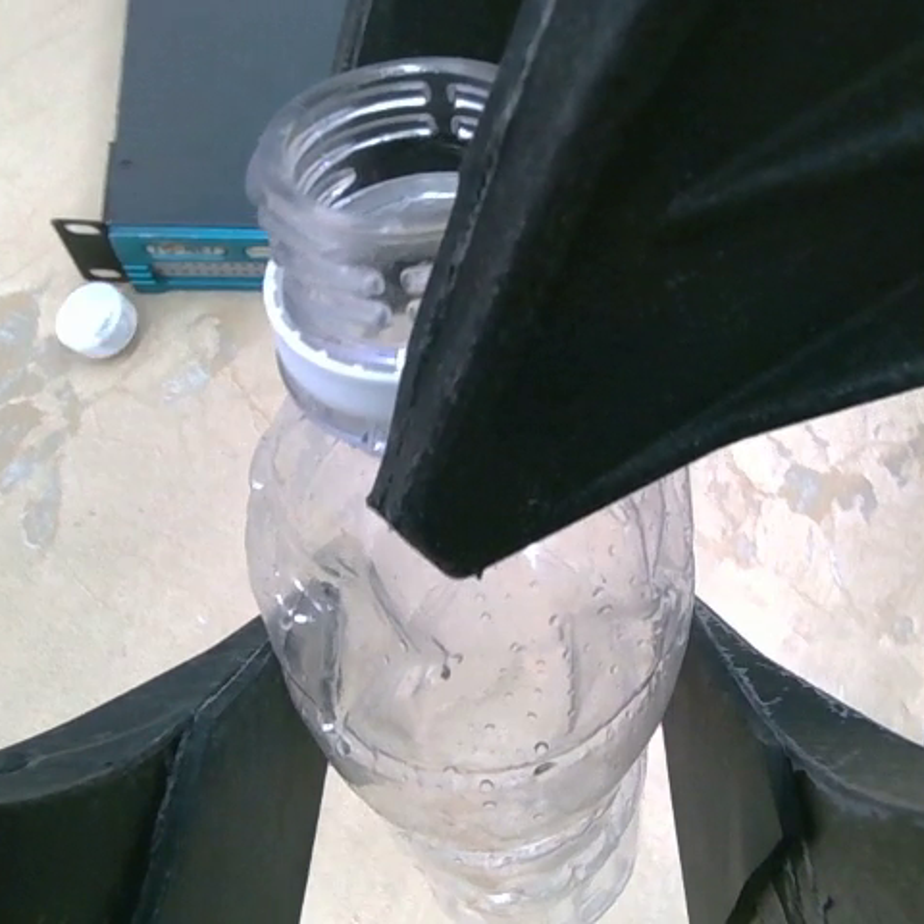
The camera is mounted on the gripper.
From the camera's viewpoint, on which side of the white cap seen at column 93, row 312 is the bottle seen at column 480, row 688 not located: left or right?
left
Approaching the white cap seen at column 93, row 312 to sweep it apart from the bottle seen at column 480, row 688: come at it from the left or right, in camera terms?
right
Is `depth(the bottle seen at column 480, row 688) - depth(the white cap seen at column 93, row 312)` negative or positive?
negative
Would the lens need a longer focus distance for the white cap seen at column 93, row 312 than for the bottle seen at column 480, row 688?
yes
